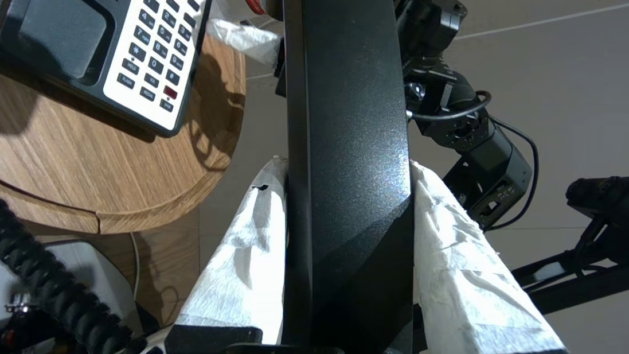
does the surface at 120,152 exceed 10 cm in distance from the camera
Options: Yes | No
Yes
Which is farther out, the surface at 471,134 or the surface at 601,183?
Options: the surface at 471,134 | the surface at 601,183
the surface at 471,134
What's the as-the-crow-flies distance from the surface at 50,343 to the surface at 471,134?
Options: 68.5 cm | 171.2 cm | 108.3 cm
68.5 cm
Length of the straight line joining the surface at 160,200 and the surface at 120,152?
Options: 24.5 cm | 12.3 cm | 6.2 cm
6.2 cm
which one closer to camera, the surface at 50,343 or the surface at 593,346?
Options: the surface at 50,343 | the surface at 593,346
the surface at 50,343
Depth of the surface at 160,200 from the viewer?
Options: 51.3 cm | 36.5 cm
36.5 cm
